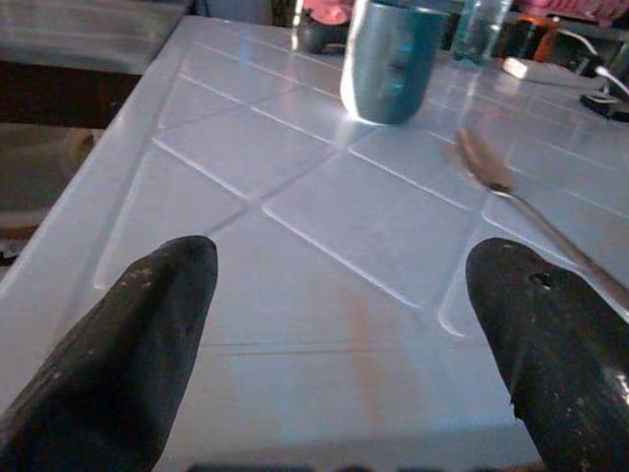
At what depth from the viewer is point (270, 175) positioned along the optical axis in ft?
0.84

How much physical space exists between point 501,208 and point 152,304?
258 millimetres

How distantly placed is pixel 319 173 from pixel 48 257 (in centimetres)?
16.2

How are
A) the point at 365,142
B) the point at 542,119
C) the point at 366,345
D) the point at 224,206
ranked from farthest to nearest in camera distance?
the point at 542,119
the point at 365,142
the point at 224,206
the point at 366,345

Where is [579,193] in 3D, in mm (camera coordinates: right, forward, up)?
(210, 319, 33)

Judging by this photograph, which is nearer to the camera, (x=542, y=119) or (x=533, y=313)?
(x=533, y=313)

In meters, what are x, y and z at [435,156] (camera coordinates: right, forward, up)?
(0.097, 0.327, 0.064)

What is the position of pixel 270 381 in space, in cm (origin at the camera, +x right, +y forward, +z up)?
(-1.6, 13.9, -5.1)

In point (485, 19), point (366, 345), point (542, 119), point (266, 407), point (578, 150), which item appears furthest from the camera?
point (485, 19)

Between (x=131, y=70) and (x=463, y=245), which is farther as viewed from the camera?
(x=131, y=70)

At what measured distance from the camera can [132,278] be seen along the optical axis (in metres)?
0.07

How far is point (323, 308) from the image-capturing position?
172mm

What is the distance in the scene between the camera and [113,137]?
0.26 metres

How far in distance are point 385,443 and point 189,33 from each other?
22.20 inches

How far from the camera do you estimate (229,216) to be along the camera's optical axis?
0.21 meters

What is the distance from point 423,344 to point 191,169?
17.0 cm

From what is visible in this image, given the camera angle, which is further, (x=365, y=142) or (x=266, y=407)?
(x=365, y=142)

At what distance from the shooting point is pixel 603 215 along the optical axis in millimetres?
293

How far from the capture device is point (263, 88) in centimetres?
39.4

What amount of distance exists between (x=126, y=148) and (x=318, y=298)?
0.548 feet

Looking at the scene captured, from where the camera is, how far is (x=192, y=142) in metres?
0.28

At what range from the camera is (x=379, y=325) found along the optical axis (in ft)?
0.56

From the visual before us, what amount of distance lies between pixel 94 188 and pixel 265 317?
12.6 cm
